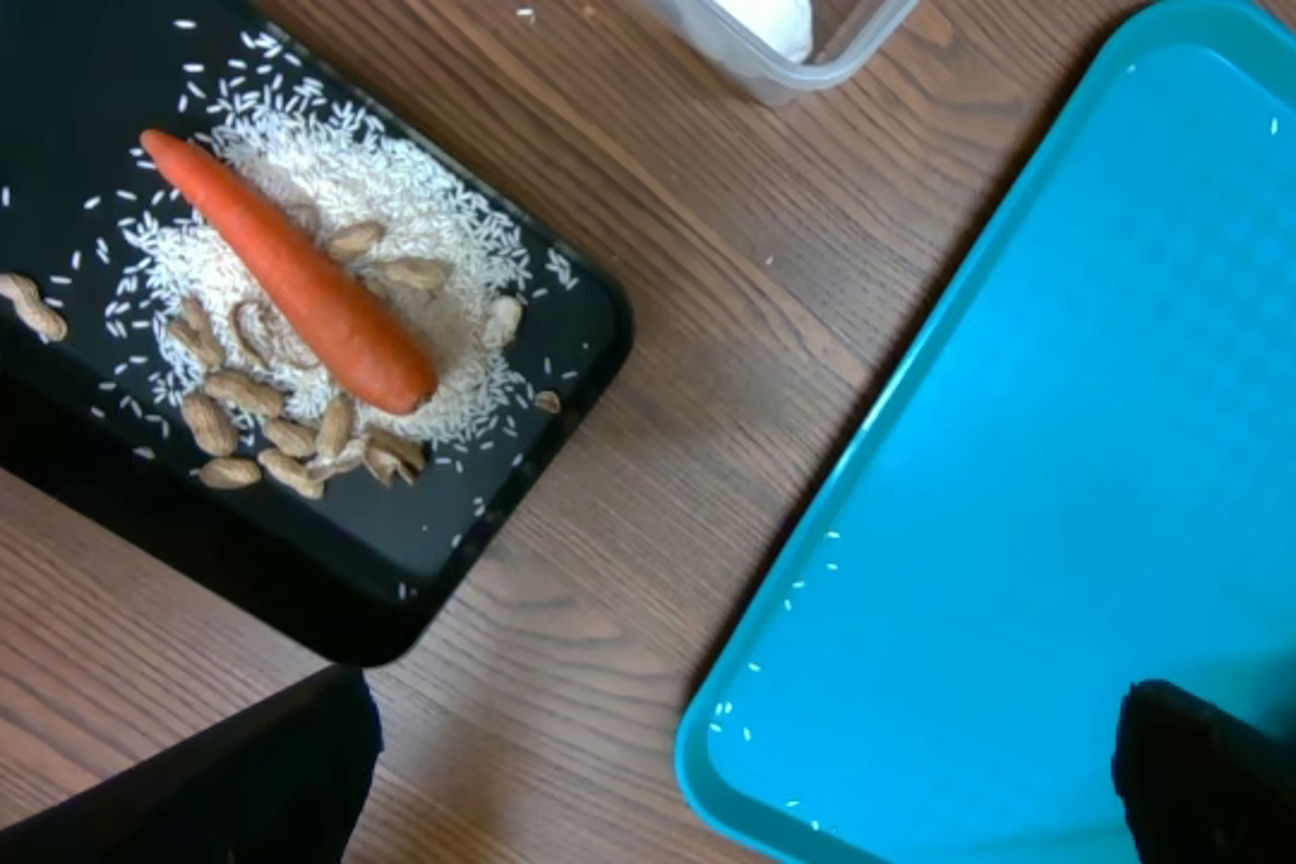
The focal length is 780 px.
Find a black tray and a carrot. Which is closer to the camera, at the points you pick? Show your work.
Black tray: at (344, 567), depth ~ 32.9 cm
Carrot: at (366, 346), depth ~ 27.8 cm
Compare the depths: 27.8 < 32.9
Closer: carrot
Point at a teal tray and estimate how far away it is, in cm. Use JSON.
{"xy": [1170, 488], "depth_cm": 35.3}
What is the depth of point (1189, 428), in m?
0.347
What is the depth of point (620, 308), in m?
0.315
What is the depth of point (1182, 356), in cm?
34.0
